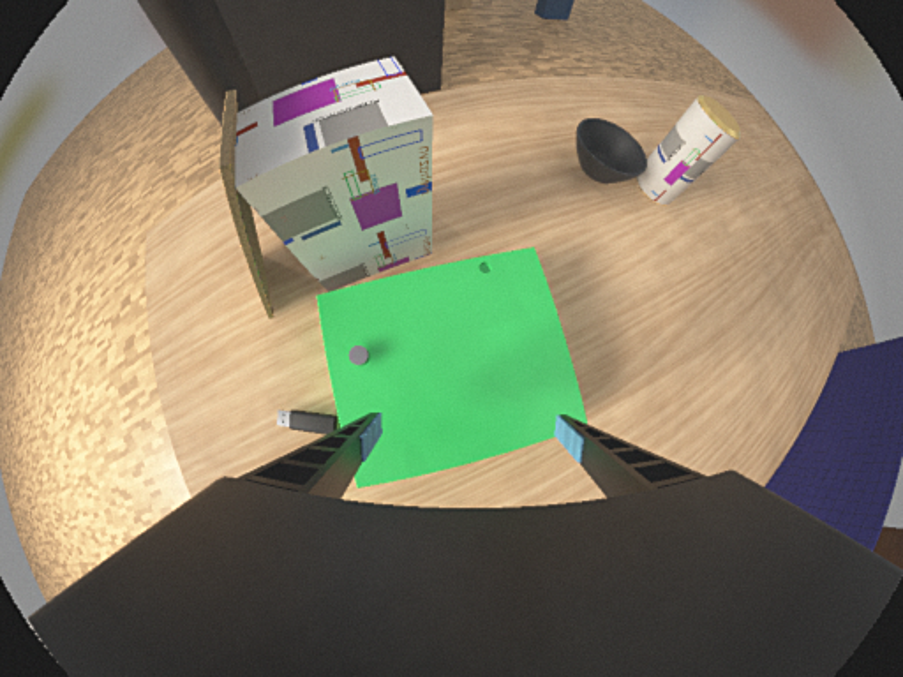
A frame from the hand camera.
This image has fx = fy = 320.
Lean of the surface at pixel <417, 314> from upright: 90°
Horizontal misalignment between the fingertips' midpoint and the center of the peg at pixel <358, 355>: 0.080 m
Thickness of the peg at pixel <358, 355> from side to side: 0.013 m
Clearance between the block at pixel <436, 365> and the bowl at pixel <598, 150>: 0.119 m
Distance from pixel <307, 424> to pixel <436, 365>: 0.108 m
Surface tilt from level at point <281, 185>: 90°
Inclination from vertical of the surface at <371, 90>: 90°
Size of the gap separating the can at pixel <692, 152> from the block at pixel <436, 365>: 0.181 m
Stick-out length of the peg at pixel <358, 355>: 0.007 m
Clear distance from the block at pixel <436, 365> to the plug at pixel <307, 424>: 0.010 m
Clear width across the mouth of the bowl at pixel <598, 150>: 0.076 m
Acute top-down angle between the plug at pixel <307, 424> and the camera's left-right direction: 3°
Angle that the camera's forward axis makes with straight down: 11°
